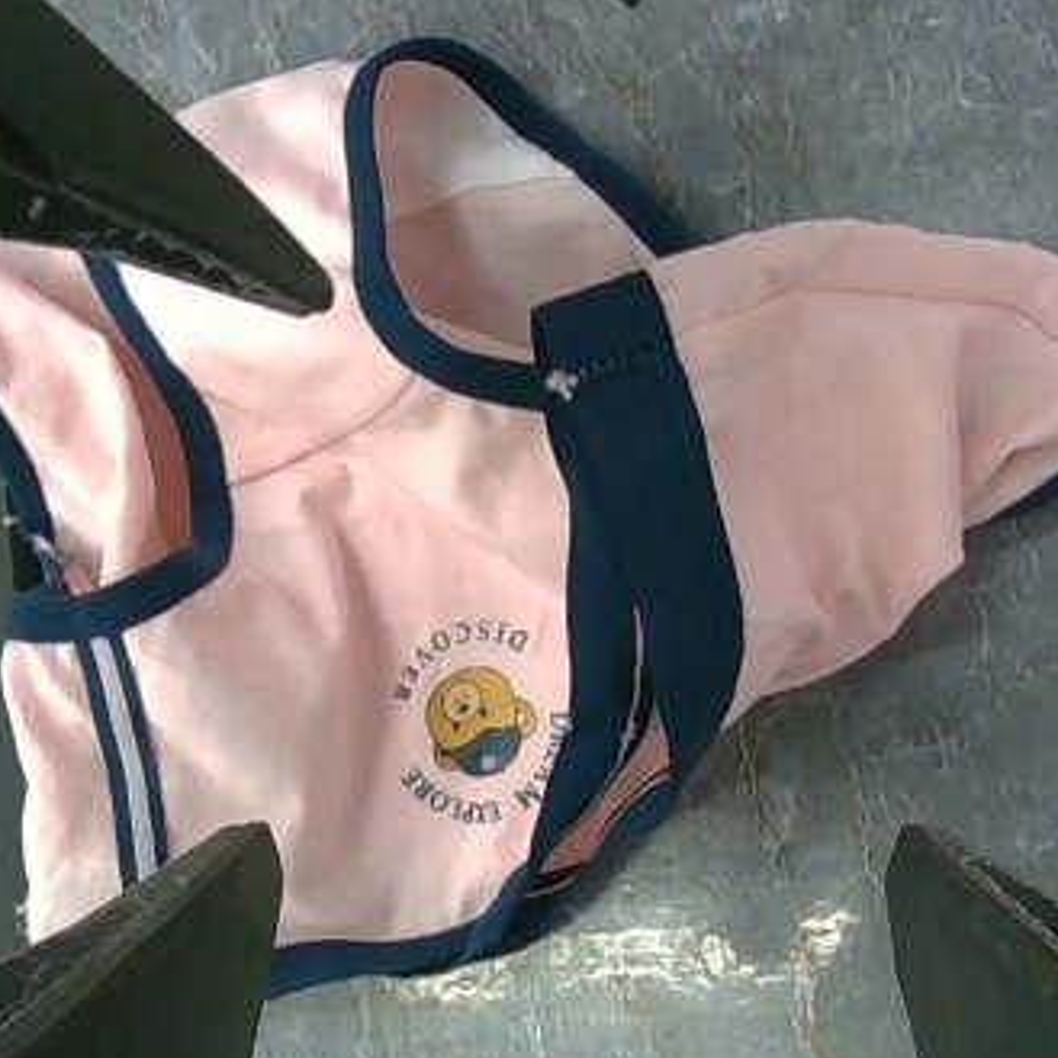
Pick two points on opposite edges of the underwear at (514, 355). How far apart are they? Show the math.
Actual size: about 15.7 cm
Opposite edges: (434, 39), (638, 837)
Size in the image = sqrt((638 - 434)^2 + (837 - 39)^2) = 824 px
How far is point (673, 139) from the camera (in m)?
0.237
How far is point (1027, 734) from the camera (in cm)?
21.5
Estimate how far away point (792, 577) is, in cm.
18.6
